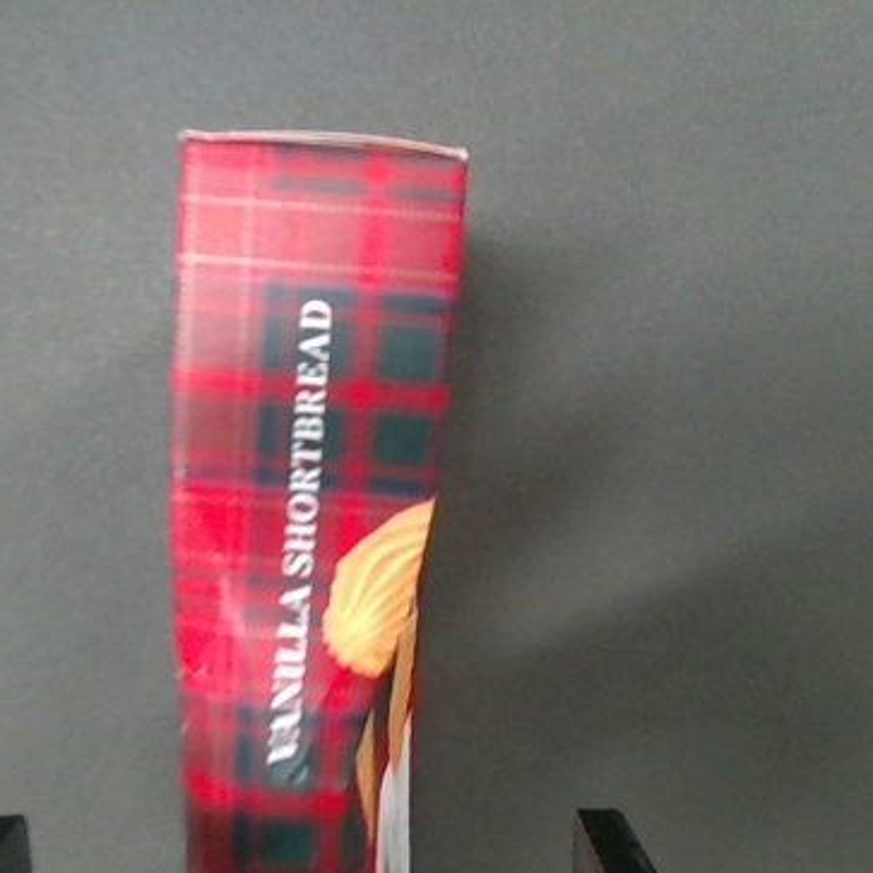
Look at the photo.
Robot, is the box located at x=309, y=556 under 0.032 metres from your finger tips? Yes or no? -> No
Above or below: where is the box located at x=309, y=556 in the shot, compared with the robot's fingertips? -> Above
